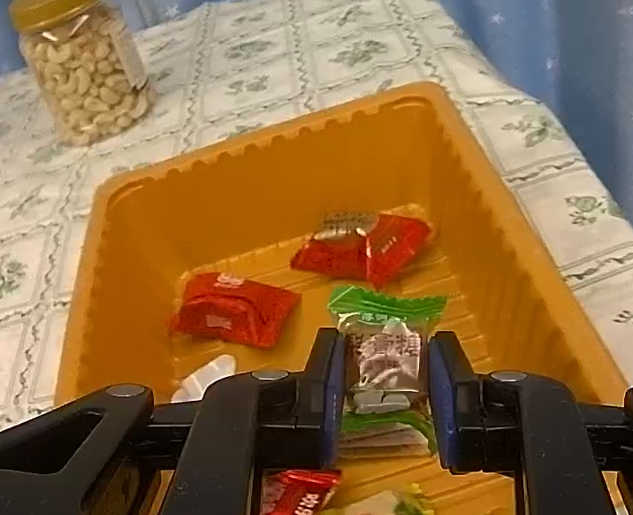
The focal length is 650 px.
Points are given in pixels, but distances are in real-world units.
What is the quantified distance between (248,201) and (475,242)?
0.469ft

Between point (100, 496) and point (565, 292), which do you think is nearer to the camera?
point (100, 496)

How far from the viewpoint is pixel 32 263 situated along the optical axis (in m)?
0.46

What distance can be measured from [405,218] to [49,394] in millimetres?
227

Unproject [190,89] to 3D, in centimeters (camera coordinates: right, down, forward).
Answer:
(-11.8, -15.1, 58.9)

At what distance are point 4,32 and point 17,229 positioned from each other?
1.566 ft

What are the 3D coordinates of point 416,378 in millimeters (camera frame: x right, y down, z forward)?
(19, 24, 129)

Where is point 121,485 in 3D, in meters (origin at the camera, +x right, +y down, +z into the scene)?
(-0.025, 0.029, 0.079)

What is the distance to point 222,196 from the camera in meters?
0.38

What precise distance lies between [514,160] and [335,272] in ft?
0.45

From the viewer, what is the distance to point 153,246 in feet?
1.27

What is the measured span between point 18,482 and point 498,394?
68 millimetres

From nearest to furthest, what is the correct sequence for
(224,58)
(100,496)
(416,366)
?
1. (100,496)
2. (416,366)
3. (224,58)

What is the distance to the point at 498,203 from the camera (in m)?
0.28

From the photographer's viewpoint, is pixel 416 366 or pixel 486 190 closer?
pixel 416 366

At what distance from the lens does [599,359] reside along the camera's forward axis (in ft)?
0.67

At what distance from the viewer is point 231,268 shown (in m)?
0.40

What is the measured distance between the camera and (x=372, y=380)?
0.431 feet

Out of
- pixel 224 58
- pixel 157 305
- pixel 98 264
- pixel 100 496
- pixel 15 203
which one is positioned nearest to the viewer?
pixel 100 496

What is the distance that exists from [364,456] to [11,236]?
1.144ft

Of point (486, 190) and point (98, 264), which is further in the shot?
point (98, 264)

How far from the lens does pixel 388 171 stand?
0.38m

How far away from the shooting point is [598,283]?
1.011 feet
